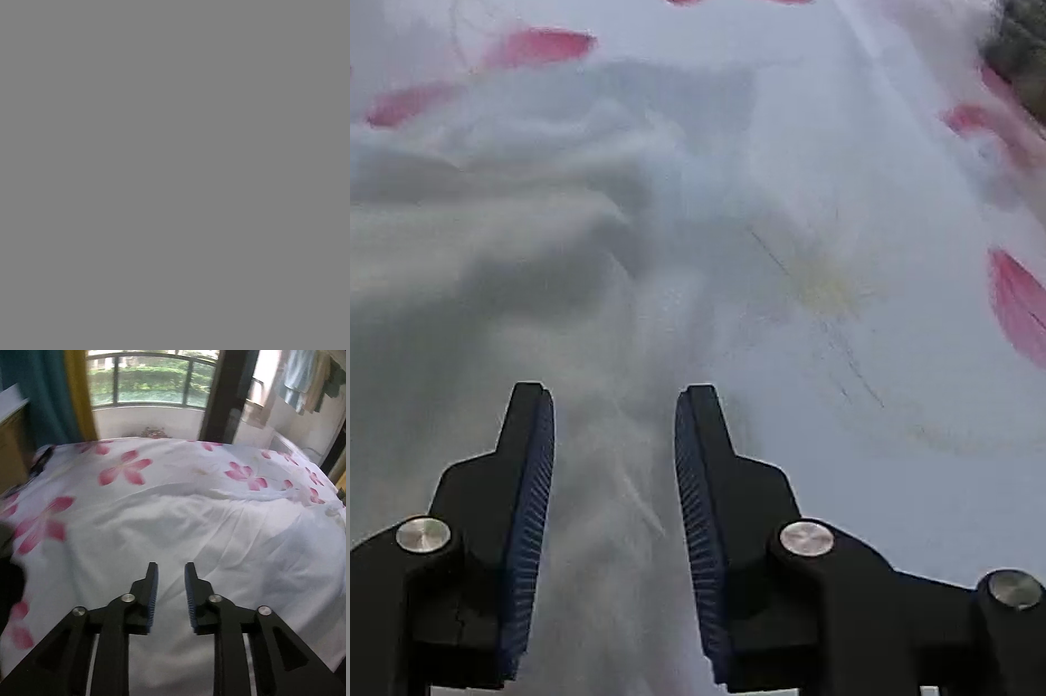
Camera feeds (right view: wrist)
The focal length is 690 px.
Question: the depth at the spot at pixel 413,608?
Answer: 7.3 cm

Question: Compare the spot at pixel 964,609 with the spot at pixel 647,363: which one is closer to the camera?
Answer: The spot at pixel 964,609

Question: The spot at pixel 690,665 vs the spot at pixel 713,239: is the first one nearer the camera?
Answer: Yes

Question: From where this photo was taken, how far away is the spot at pixel 476,270?
Answer: 20.0 cm

